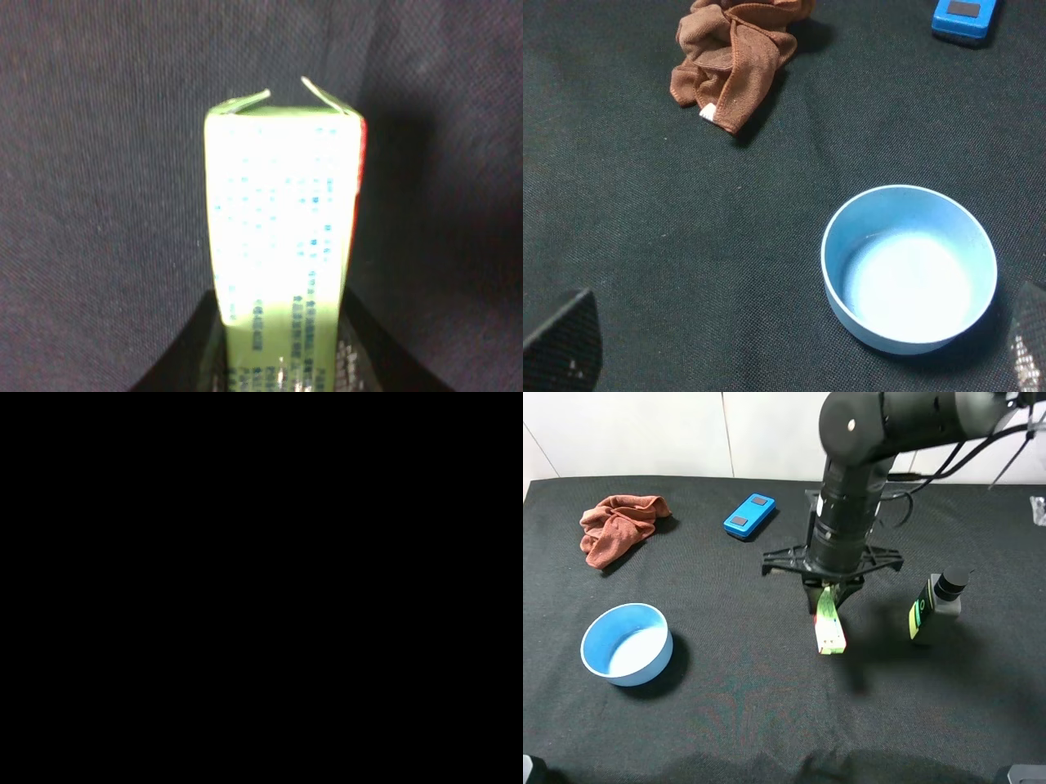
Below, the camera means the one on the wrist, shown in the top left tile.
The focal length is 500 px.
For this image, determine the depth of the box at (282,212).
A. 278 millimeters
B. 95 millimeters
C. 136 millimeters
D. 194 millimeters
B
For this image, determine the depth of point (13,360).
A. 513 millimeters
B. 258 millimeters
B
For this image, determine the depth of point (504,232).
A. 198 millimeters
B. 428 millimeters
A
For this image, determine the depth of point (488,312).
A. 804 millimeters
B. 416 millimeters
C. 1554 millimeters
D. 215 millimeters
D
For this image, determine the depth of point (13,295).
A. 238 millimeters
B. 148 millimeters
A
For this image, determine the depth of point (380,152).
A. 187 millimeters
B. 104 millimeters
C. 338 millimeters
A
